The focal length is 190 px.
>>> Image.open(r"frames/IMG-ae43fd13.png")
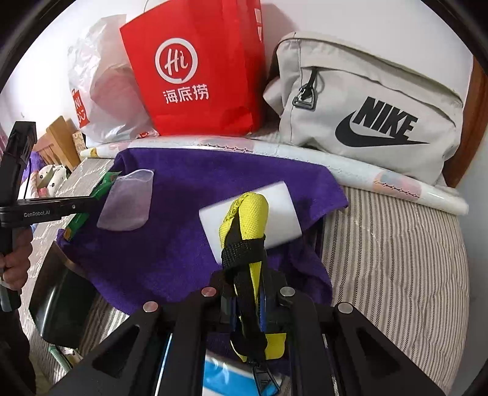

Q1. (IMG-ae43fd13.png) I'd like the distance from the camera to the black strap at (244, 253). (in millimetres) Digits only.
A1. 95

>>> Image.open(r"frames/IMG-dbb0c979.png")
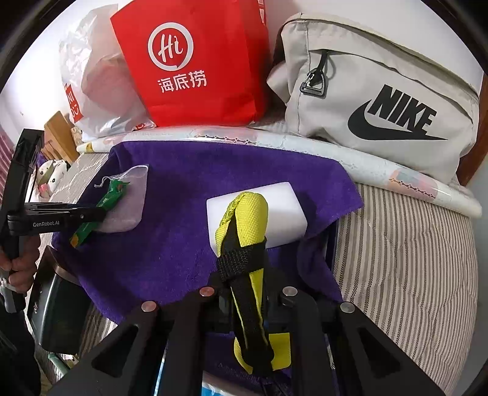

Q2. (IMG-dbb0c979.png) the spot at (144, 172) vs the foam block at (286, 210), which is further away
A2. spot at (144, 172)

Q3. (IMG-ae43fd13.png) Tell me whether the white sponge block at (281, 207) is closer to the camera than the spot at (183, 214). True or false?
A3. True

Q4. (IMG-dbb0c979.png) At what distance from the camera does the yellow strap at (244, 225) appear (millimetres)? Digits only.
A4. 102

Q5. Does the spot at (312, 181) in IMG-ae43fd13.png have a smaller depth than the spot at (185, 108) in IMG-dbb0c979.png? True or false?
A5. True

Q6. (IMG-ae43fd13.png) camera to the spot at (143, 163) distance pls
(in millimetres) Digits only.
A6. 278

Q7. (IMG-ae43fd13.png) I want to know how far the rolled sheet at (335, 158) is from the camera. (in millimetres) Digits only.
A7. 217

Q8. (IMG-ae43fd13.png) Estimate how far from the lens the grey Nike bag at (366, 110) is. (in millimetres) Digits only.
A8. 178

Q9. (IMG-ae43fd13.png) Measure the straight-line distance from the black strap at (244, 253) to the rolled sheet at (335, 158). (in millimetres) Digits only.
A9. 188

